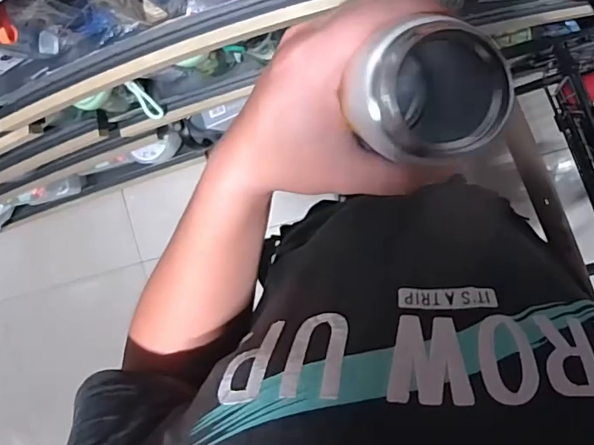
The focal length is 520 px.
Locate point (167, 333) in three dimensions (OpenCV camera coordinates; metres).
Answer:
(-0.091, 0.077, 0.349)

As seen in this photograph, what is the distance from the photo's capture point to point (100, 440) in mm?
269

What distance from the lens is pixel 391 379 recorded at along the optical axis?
22.6 centimetres

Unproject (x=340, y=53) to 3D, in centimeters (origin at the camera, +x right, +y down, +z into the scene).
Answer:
(1.8, -7.5, 22.4)

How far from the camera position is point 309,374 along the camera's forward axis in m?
0.229

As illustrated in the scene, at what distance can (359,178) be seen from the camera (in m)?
0.256

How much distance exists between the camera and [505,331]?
0.244 m

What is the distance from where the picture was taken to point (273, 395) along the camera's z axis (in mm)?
222

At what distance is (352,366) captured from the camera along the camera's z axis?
0.233 m

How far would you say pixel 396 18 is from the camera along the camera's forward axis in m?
0.211

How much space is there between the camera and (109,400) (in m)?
0.301

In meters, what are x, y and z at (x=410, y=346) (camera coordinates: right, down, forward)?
(0.054, 0.061, 0.245)
